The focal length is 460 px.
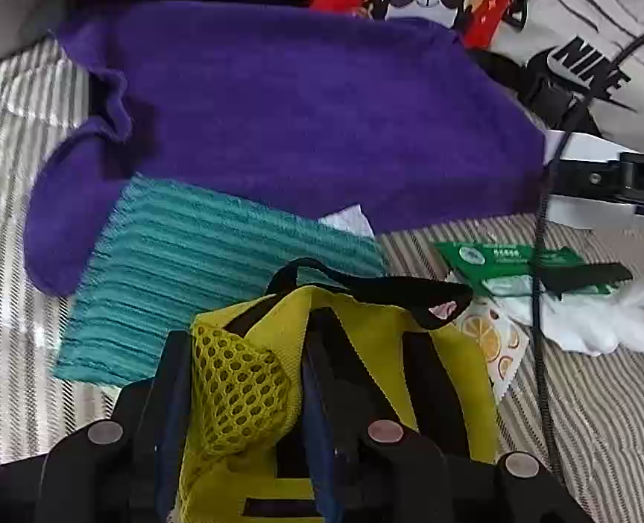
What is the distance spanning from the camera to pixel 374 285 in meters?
0.142

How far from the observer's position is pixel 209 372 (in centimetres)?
10.5

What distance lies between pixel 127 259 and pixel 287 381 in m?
0.080

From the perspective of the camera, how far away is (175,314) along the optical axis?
145mm

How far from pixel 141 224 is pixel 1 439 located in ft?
0.339

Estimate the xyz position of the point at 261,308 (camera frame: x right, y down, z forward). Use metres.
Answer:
(-0.016, 0.012, 0.121)

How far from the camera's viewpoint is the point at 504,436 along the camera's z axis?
0.204 metres

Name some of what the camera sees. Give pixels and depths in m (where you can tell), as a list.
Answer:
- yellow mesh bag [243, 383]
- teal ribbed cloth [191, 271]: 0.156 m
- lemon-print wrapper [496, 346]: 0.231 m
- purple towel [288, 115]: 0.300 m

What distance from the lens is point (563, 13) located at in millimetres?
407

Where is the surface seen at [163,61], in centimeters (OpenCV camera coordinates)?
(-11.3, -14.7, 29.9)

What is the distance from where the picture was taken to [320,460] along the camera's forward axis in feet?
0.270

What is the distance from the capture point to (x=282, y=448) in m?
0.107

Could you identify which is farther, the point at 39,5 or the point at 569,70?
the point at 569,70

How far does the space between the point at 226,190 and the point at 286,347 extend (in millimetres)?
108

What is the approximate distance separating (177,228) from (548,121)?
0.442 m

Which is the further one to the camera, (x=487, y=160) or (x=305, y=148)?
(x=487, y=160)

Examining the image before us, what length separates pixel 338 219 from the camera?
0.693 feet

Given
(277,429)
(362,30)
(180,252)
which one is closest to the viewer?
(277,429)
